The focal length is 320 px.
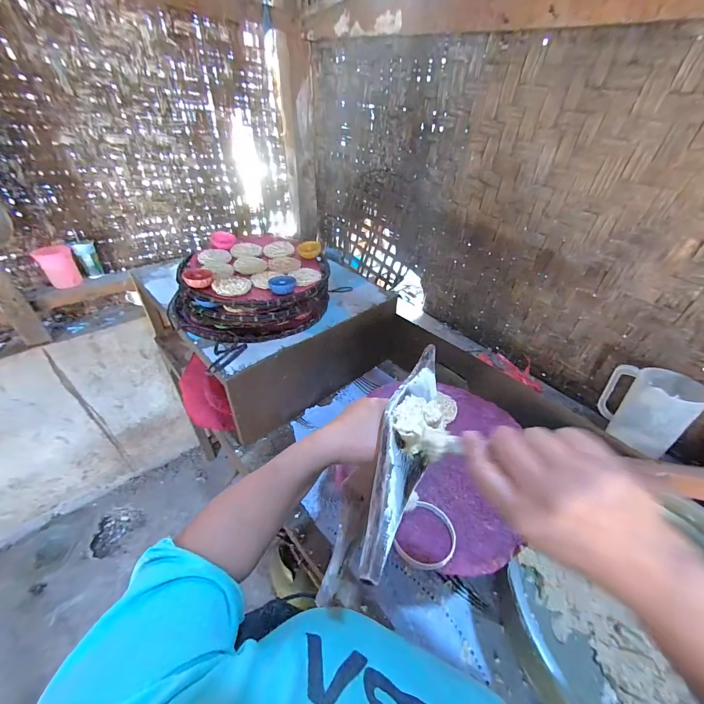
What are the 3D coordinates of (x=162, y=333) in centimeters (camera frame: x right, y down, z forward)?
(-66.6, -6.5, 112.6)

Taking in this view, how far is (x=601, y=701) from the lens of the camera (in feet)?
1.58

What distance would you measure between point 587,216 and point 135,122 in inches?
50.37

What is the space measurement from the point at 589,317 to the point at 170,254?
1.37 metres

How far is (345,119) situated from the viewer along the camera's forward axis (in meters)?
1.08

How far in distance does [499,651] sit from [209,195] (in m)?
1.51

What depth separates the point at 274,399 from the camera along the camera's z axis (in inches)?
30.50

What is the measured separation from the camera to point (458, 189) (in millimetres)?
863

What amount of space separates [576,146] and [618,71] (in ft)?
0.37

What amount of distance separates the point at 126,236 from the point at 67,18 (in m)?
0.54

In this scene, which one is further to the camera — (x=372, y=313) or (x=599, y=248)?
(x=372, y=313)

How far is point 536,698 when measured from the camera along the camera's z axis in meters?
0.47

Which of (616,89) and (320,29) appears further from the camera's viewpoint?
(320,29)

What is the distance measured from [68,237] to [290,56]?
922 millimetres

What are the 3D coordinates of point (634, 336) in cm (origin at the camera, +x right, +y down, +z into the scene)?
(60.1, -3.3, 68.0)

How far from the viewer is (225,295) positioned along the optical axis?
2.226ft

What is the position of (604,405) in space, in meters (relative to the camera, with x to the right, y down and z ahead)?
(0.565, 0.119, 0.713)

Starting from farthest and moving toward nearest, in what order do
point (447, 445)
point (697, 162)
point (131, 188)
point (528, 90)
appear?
1. point (131, 188)
2. point (528, 90)
3. point (697, 162)
4. point (447, 445)

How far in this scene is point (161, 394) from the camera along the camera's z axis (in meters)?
1.34

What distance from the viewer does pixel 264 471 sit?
1.079ft

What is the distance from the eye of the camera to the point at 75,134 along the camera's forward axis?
35.94 inches

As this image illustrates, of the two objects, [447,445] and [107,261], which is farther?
[107,261]

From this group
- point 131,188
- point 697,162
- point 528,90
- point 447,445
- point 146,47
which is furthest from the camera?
point 131,188
